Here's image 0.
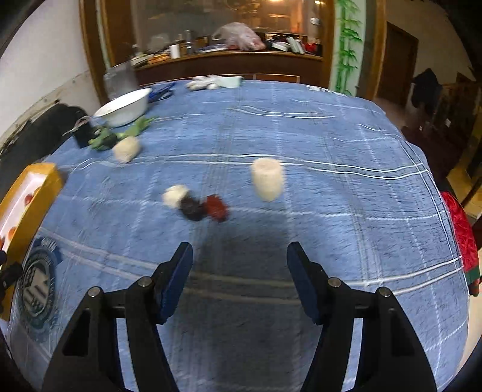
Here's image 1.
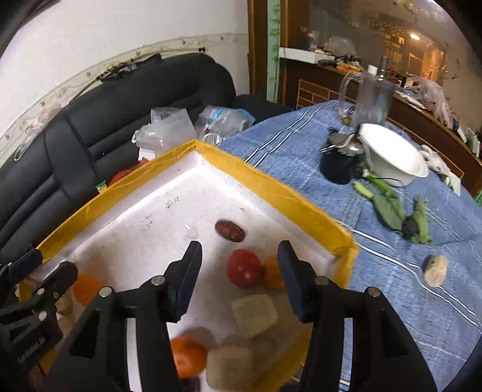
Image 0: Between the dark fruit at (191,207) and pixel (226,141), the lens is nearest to the dark fruit at (191,207).
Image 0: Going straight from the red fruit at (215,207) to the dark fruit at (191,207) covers 0.8 inches.
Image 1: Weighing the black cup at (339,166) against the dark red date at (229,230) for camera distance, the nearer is the dark red date.
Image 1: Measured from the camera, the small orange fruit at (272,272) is 5.0 inches away.
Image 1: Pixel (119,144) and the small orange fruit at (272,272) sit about 29.8 inches from each other.
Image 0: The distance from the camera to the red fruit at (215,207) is 6.1 inches.
